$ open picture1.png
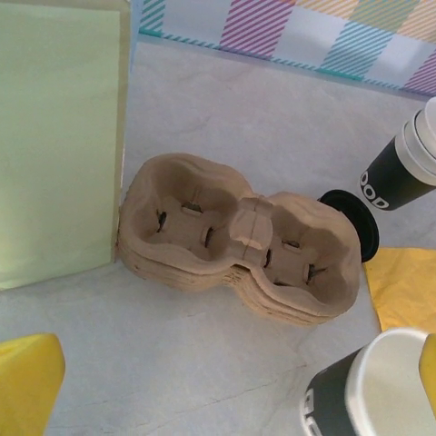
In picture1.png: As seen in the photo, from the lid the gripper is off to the left.
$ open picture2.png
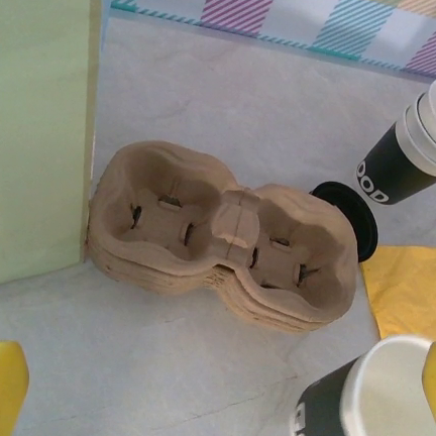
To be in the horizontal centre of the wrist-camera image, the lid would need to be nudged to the left.
